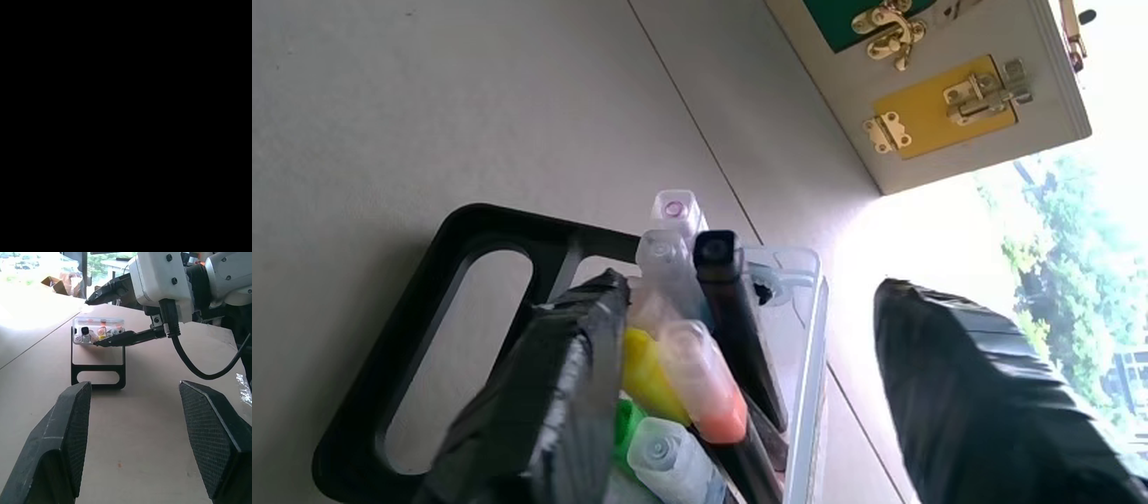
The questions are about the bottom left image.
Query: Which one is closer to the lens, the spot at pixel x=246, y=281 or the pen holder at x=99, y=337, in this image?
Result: The spot at pixel x=246, y=281 is closest.
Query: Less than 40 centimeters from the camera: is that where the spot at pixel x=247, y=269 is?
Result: Yes
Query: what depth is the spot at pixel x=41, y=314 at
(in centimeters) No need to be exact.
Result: About 47 centimeters from the camera.
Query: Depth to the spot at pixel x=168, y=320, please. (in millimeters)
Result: Close to 184 millimeters.
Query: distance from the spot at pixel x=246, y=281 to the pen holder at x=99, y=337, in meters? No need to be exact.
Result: Around 0.17 meters.
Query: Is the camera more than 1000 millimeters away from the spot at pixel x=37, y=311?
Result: No
